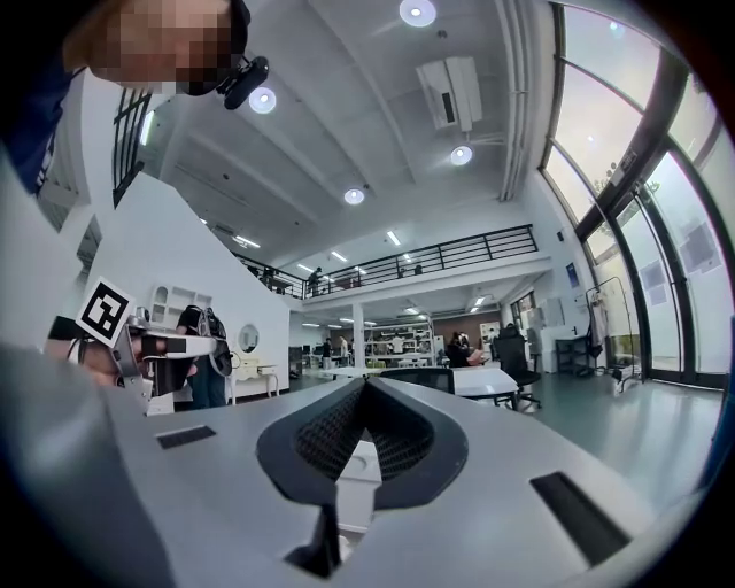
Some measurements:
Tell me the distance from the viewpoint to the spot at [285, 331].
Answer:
roughly 3.79 meters
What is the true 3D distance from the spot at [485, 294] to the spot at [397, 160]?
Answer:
roughly 4.85 meters
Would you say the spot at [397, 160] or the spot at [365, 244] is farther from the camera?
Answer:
the spot at [365, 244]
